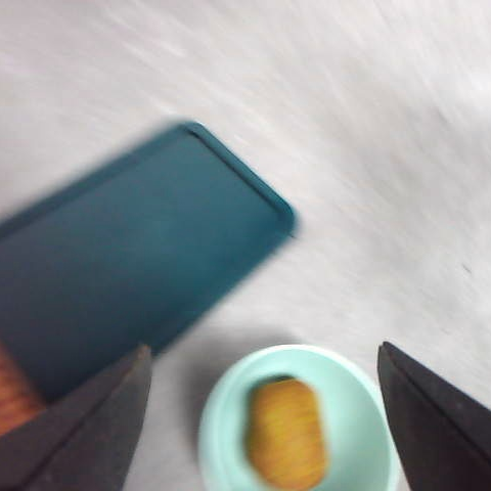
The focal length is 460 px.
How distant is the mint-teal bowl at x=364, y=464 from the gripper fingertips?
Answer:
227 millimeters
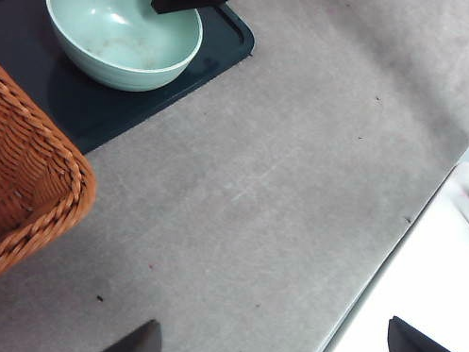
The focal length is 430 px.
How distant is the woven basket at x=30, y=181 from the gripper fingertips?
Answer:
251 millimeters
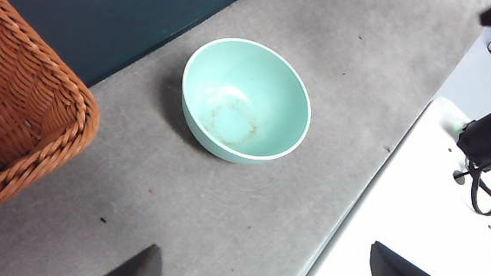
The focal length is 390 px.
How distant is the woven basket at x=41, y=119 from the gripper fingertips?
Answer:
252 millimeters
